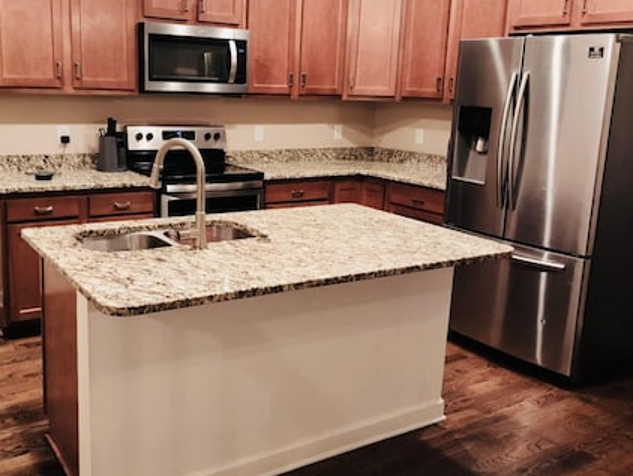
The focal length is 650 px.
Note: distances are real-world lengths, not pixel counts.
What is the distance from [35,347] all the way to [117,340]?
1.80 meters

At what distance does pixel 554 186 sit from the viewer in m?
3.39

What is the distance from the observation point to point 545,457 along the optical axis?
111 inches

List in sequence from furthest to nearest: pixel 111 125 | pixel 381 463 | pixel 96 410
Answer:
pixel 111 125 > pixel 381 463 > pixel 96 410

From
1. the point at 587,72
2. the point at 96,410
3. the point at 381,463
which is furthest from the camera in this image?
the point at 587,72

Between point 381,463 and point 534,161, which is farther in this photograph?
point 534,161

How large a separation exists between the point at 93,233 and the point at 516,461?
1.91 m

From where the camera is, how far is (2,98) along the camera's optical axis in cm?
384

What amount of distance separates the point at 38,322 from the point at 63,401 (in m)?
1.54

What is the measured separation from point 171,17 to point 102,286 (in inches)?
108

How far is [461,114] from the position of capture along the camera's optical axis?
380 centimetres

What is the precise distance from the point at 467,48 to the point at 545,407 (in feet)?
6.35

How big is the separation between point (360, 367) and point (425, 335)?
1.14 feet

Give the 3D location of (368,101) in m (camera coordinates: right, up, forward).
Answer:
(0.40, 1.08, 5.19)

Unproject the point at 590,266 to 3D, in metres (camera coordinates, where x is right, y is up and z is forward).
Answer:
(1.34, -0.14, 3.37)

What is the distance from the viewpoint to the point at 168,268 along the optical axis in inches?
79.6

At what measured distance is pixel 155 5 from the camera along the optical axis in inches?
156

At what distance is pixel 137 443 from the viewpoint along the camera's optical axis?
2123 mm

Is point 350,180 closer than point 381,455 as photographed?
No

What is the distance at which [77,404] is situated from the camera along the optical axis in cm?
214

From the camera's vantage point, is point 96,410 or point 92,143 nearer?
point 96,410

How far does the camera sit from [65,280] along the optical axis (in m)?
2.13

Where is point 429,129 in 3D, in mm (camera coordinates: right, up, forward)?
(860, 831, 5074)
